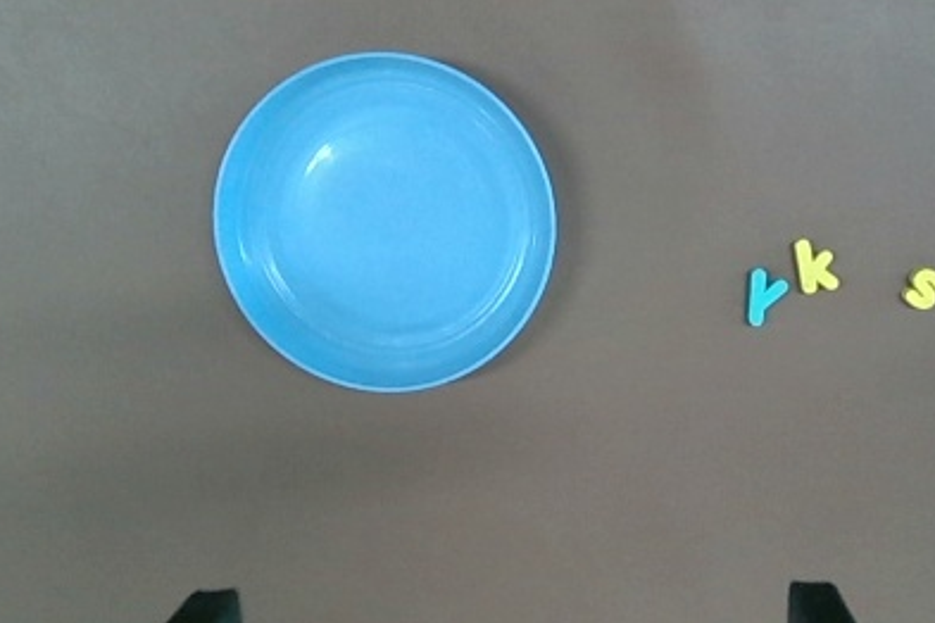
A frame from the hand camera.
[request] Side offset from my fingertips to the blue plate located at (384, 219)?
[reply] 4.2 in left or so.
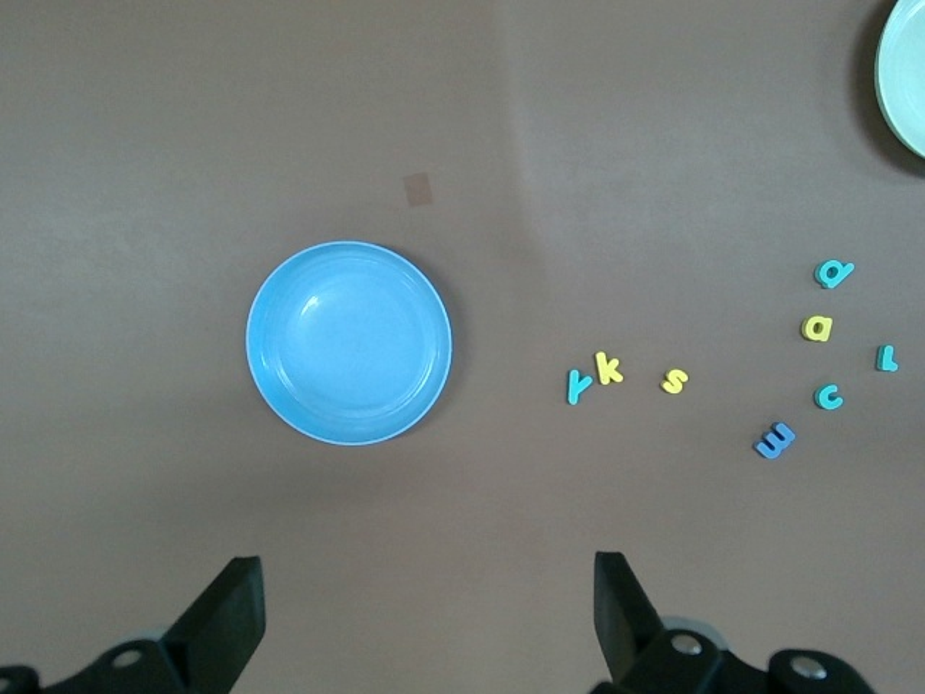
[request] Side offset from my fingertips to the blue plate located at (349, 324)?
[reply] 4.2 in left or so.
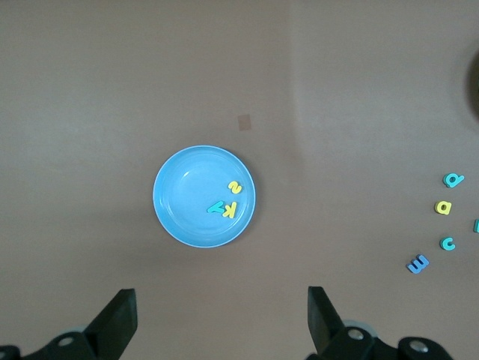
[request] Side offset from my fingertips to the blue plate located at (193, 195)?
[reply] 3.4 in left or so.
